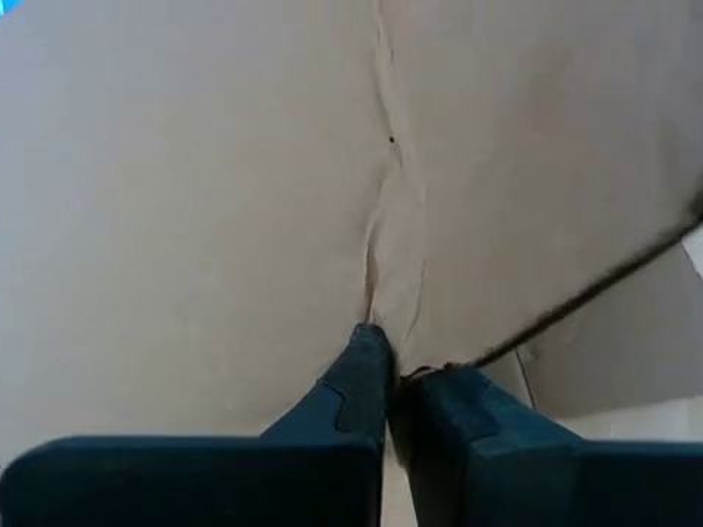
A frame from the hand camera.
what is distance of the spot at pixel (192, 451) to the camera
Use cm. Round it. 3
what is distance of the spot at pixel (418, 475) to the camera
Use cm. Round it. 7
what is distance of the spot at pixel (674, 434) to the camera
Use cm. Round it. 31
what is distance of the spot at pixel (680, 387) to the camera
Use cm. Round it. 32
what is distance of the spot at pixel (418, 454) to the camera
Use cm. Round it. 7
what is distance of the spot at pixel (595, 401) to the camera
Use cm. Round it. 33
